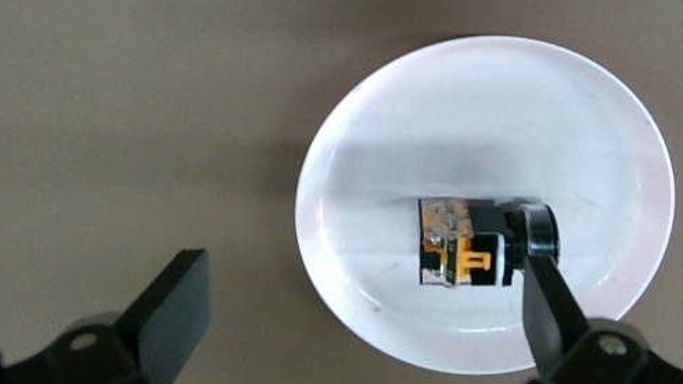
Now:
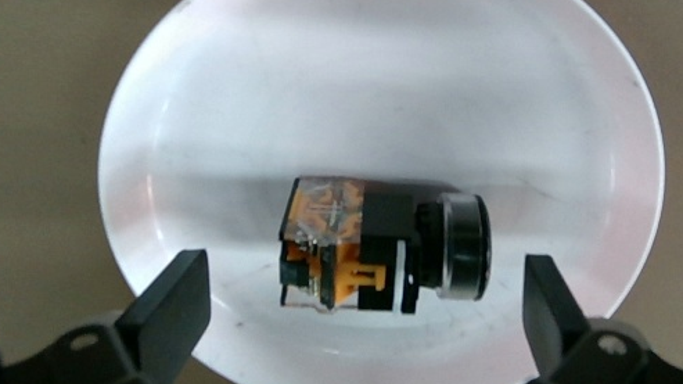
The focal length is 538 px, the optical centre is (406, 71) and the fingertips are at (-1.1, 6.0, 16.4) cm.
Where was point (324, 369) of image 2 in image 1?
[439, 340]
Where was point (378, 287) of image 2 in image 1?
[486, 268]
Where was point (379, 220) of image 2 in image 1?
[482, 223]
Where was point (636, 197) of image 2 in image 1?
[656, 202]
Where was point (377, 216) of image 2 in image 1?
[480, 221]
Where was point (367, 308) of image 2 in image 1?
[478, 284]
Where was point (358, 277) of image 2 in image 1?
[471, 262]
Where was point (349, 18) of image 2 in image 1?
[452, 90]
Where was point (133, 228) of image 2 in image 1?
[312, 237]
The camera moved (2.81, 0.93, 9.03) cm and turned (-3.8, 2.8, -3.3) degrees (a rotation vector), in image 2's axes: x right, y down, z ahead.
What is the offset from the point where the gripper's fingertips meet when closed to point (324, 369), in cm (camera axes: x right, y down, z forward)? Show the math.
Match in image 1: (439, 340)
Lens distortion: small
Without the rotation = (439, 340) rotated by (3.8, -2.8, 3.3) degrees = (398, 297)
Shift in x = 398 - 324 = 74 px
Pixels from centre = 398 - 406 = -8 px
Depth = (focal length * move right - pixels from centre * move ahead) / shift = (538 * 2.81 - (-8) * 9.03) / 74 = (1511.78 - (-72.24)) / 74 = 1584.02 / 74 = 21.4 cm
Right of the camera ≈ -3.3 cm
Down from the camera ≈ 12.0 cm
From the fingertips = (right, down, depth) - fingertips = (-3.3, 12.0, 21.4) - (-1.1, 6.0, 16.4) = (-2.2, 6.0, 5.0) cm
Would the fingertips close on that exact spot? no
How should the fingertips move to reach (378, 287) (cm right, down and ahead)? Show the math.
Match in image 1: (486, 268)
Lens distortion: small
Without the rotation = (486, 268) rotated by (3.8, -2.8, 3.3) degrees = (448, 231)
Shift in x = 448 - 378 = 70 px
Pixels from centre = 448 - 406 = 42 px
Depth = (focal length * move right - pixels from centre * move ahead) / shift = (538 * 2.81 - 42 * 9.03) / 70 = (1511.78 - 379.26) / 70 = 1132.52 / 70 = 16.2 cm
Right of the camera = (x - centre x) * depth / focal length = (378 - 406) * 16.2 / 538 = -0.8 cm
Down from the camera = (y - centre y) * depth / focal length = (287 - 71) * 16.2 / 538 = 6.5 cm
From the fingertips = (right, down, depth) - fingertips = (-0.8, 6.5, 16.2) - (-1.1, 6.0, 16.4) = (0.3, 0.5, -0.2) cm
Would the fingertips close on that exact spot? yes
